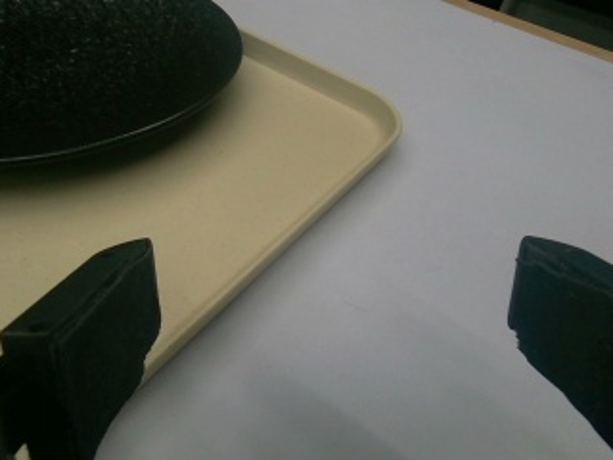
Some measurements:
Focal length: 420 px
pixel 282,428 z distance from camera = 5.0 inches
estimated depth of the dome at 54,66 = 8.6 inches
pixel 504,409 observed depth = 5.6 inches
